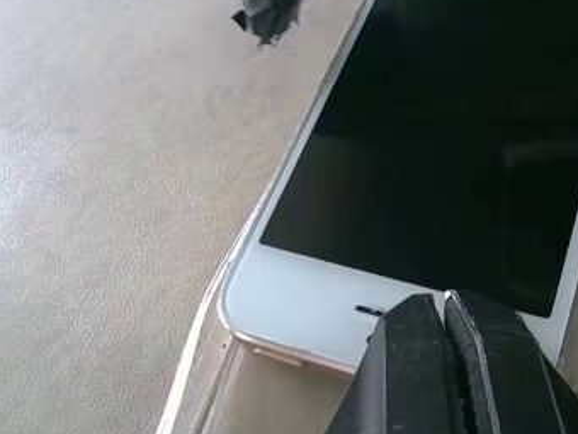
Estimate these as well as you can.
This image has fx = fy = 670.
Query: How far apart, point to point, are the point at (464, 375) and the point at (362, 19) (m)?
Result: I'd say 0.087 m.
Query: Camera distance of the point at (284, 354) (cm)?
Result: It's about 9.8 cm away.
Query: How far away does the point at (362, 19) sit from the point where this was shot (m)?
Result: Around 0.136 m.
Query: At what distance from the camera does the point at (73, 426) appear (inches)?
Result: Looks like 4.0 in.
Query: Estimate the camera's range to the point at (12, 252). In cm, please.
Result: The depth is 12.4 cm.
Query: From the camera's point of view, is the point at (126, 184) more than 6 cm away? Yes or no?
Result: Yes
